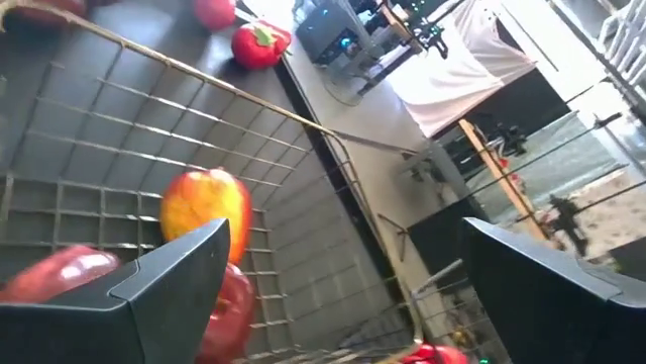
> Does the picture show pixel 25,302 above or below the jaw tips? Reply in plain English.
In the picture, pixel 25,302 is below the jaw tips.
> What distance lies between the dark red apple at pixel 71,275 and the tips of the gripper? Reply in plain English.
The gap is 17.3 cm.
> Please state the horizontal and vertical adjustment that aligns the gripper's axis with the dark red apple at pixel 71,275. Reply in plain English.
In the gripper frame, pointing the fingers straight at the dark red apple at pixel 71,275 calls for a shift of 15.3 cm to the left and 5.7 cm down.
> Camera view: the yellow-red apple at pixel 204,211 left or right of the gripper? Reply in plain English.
Left for the yellow-red apple at pixel 204,211.
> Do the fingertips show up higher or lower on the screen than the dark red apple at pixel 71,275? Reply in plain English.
The fingertips are higher in the image.
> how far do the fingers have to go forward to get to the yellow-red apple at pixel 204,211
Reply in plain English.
That'd be 13.8 cm.
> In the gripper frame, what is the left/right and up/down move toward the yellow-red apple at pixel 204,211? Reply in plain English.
Move 10.5 cm to the left and 5.6 cm down.
